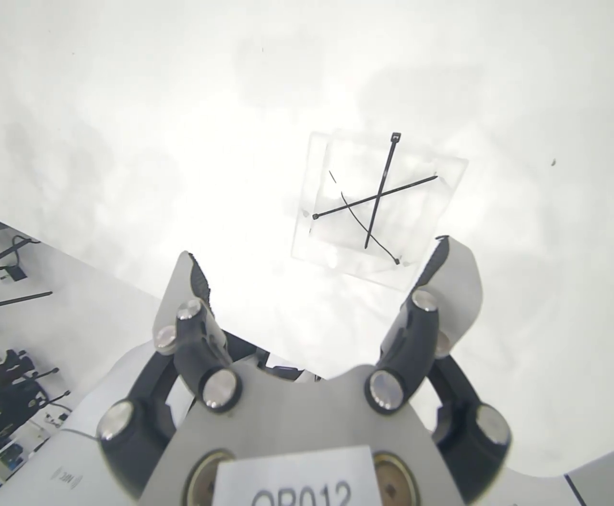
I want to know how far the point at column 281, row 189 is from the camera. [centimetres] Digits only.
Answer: 19.7
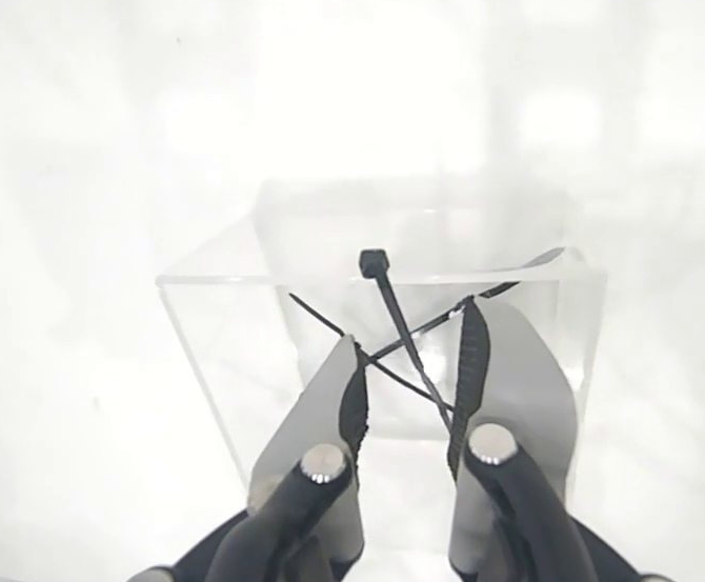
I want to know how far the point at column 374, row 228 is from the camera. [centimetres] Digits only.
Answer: 13.3
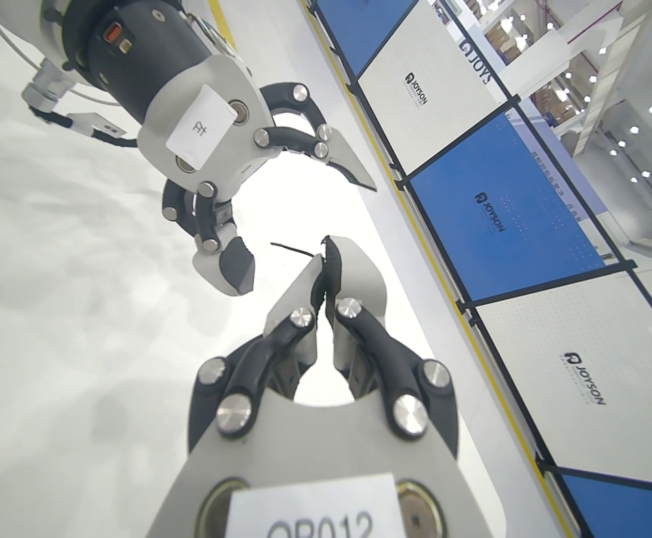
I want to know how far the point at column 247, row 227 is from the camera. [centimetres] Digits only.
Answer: 34.2
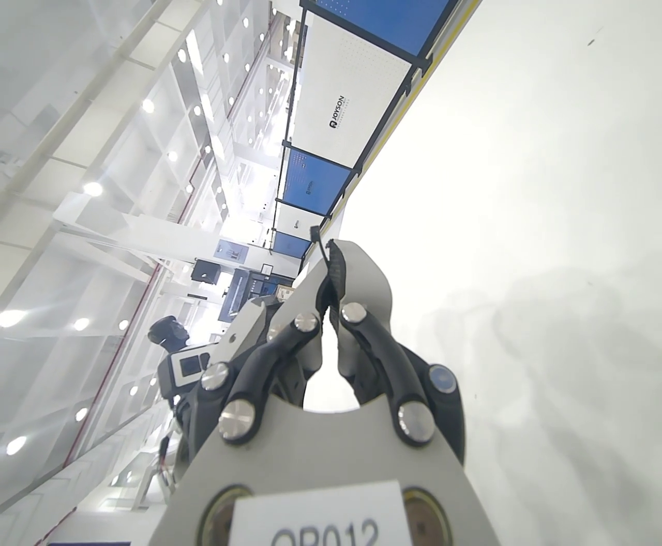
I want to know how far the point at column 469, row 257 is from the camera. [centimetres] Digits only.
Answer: 19.8
